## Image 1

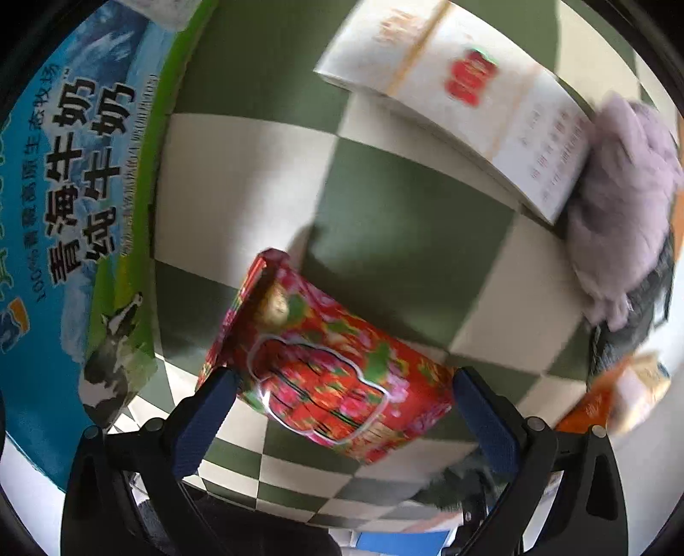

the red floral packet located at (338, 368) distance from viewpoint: 95 millimeters
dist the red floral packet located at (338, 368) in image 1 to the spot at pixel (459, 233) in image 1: 68 millimeters
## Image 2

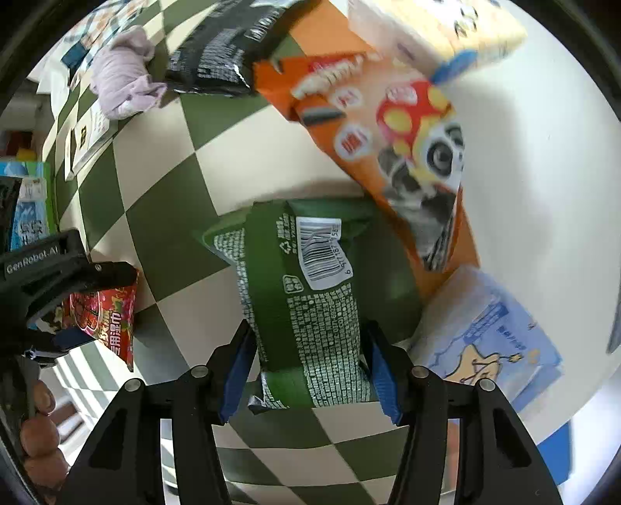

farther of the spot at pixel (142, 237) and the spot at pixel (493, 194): the spot at pixel (142, 237)
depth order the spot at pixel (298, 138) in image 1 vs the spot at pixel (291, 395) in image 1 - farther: the spot at pixel (291, 395) in image 1
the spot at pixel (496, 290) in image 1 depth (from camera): 98 millimeters
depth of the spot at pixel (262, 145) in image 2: 102 millimeters
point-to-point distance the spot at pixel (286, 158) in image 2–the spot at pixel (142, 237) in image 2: 101 millimeters
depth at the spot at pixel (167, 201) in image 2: 115 millimeters
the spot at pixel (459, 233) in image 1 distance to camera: 90 millimeters
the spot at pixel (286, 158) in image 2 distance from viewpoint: 101 millimeters
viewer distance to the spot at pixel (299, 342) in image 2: 89 millimeters
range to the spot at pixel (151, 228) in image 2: 121 millimeters
